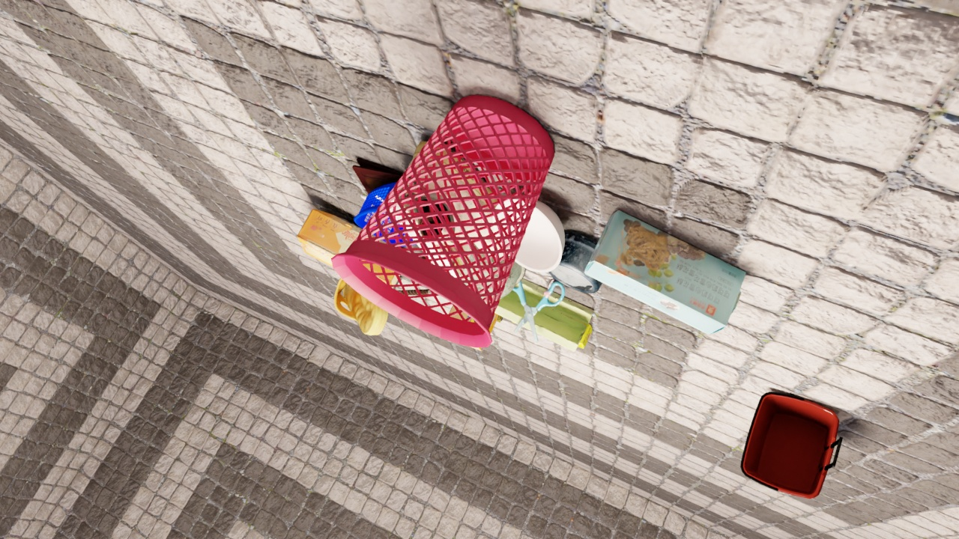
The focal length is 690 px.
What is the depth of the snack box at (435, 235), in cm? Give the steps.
Edge pixels: (386, 236), (479, 236)
Physical size: about 13.2 cm
Size in pixels = 479 - 386 = 93 px
Distance = focal length * physical size / size in pixels = 690 * 13.2 / 93 = 97.9 cm
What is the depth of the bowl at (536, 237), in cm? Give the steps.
Edge pixels: (552, 210), (530, 270)
Physical size: about 8.5 cm
Size in pixels = sqrt((552 - 530)^2 + (270 - 210)^2) = 64 px
Distance = focal length * physical size / size in pixels = 690 * 8.5 / 64 = 91.6 cm
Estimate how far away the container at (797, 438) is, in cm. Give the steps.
Edge pixels: (807, 399), (778, 491)
Physical size: about 14.9 cm
Size in pixels = sqrt((807 - 778)^2 + (491 - 399)^2) = 96 px
Distance = focal length * physical size / size in pixels = 690 * 14.9 / 96 = 107.1 cm
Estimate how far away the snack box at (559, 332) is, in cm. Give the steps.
Edge pixels: (534, 318), (590, 334)
Physical size: about 10.7 cm
Size in pixels = sqrt((590 - 534)^2 + (334 - 318)^2) = 58 px
Distance = focal length * physical size / size in pixels = 690 * 10.7 / 58 = 127.3 cm
